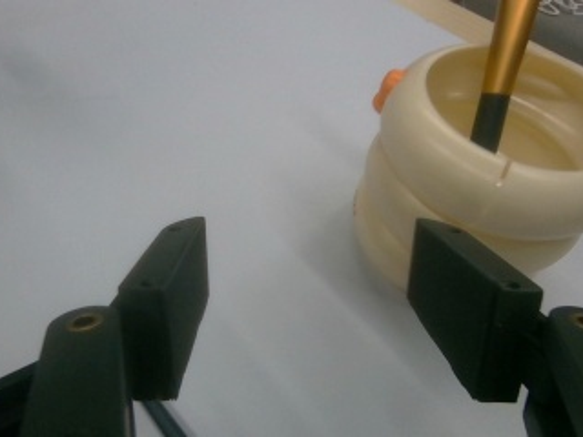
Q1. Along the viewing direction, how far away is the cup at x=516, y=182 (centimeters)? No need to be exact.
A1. Approximately 14 cm

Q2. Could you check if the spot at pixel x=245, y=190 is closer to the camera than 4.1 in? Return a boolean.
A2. False

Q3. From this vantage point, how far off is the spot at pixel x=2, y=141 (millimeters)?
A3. Approximately 262 mm

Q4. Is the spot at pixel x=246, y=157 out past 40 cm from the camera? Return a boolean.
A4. False

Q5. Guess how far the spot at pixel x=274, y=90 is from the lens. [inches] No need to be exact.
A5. Approximately 12 in

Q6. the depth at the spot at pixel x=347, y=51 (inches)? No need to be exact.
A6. Approximately 14 in

